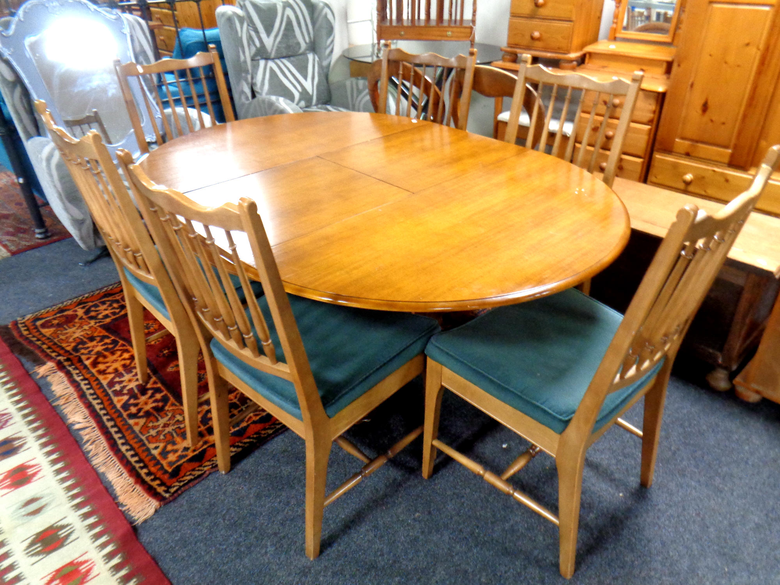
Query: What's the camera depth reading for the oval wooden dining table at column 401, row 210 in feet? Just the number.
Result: 5.2
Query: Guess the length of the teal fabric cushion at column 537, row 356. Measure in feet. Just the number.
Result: 1.6
